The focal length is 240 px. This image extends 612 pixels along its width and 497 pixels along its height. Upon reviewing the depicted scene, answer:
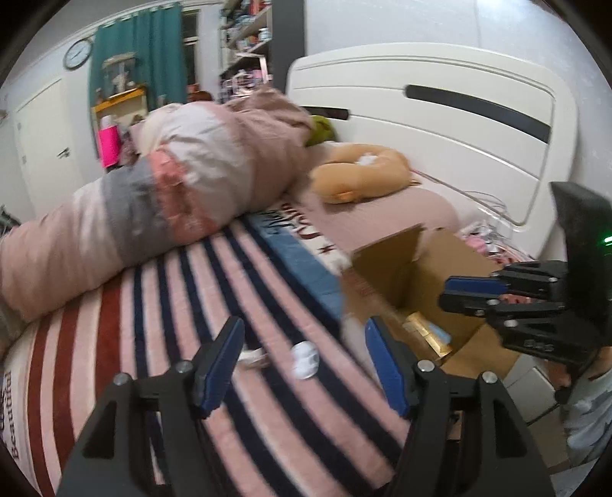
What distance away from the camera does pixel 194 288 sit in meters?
0.465

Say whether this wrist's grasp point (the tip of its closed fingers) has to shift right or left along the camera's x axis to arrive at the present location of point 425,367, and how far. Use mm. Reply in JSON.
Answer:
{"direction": "right", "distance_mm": 47}

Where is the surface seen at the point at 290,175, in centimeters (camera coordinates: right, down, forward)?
(-4.4, -24.8, 66.6)

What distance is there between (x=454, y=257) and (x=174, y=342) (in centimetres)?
47.8

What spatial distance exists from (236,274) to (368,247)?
325mm

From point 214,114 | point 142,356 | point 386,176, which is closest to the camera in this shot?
point 142,356

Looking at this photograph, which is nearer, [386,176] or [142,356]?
[142,356]

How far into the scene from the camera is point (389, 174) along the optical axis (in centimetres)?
57.3

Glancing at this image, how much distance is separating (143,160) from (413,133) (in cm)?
86.0

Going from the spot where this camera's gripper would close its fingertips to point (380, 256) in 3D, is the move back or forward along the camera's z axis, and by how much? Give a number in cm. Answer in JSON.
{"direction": "forward", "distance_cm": 15.9}

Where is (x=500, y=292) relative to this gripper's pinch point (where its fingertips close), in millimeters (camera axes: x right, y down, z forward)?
(170, -5, 19)

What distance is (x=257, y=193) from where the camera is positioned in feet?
2.099

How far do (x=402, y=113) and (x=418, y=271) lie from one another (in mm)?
667

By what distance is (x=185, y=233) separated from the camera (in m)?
0.555

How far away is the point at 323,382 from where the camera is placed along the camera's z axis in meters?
0.306

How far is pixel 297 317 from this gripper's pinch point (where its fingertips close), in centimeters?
28.2

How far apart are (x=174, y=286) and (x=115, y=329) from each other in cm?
17.7

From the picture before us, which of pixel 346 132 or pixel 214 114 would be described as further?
pixel 346 132

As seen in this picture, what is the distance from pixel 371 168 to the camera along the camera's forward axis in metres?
0.565

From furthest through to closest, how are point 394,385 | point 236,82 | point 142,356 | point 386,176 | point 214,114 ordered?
point 236,82 > point 386,176 > point 214,114 > point 142,356 > point 394,385

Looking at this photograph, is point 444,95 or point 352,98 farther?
point 352,98

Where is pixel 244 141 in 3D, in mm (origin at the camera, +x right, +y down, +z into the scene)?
(-149, -290, 513)

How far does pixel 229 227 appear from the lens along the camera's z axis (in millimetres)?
658

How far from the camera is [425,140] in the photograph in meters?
0.646

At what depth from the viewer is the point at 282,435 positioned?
0.793 feet

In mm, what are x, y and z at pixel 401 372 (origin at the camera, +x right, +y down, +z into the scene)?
(36, 43, 76)

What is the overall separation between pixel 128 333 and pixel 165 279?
16.6 centimetres
